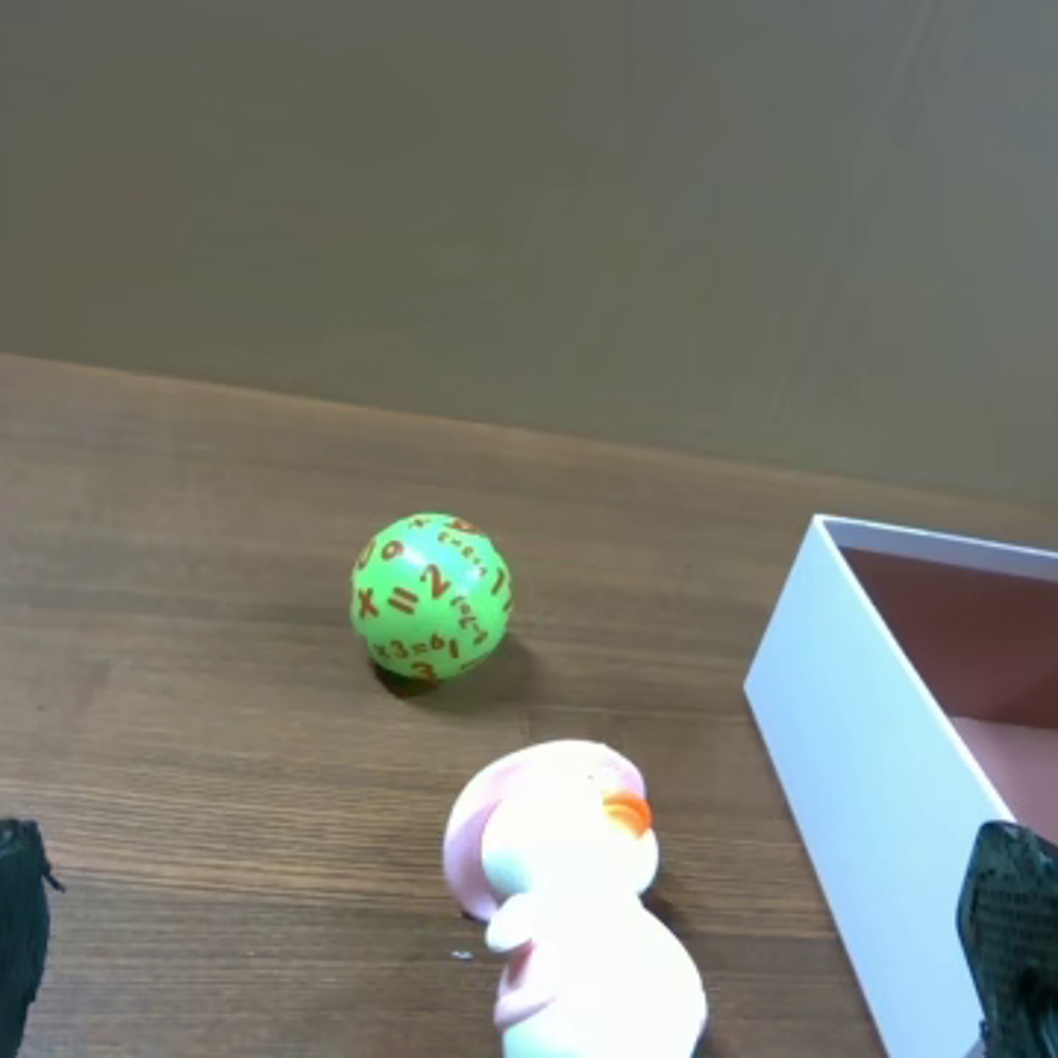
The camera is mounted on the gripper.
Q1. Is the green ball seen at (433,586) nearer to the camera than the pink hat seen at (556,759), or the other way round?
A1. the pink hat

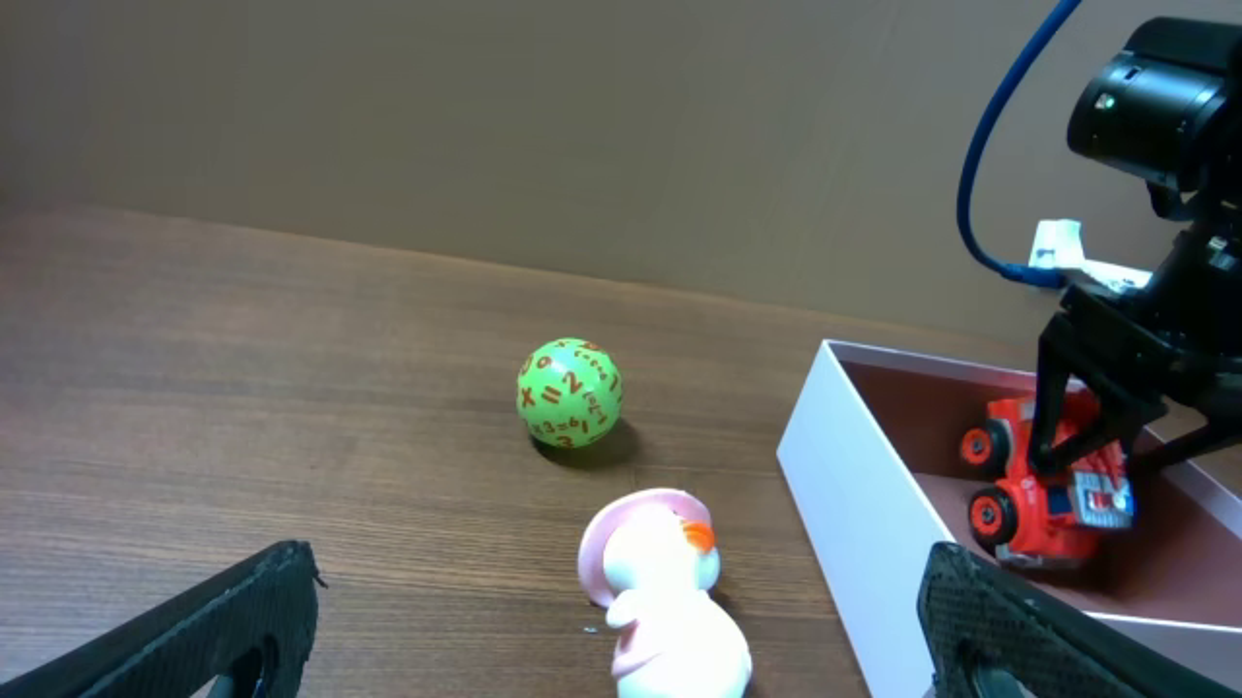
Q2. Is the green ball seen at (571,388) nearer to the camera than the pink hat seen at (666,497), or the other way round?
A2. the pink hat

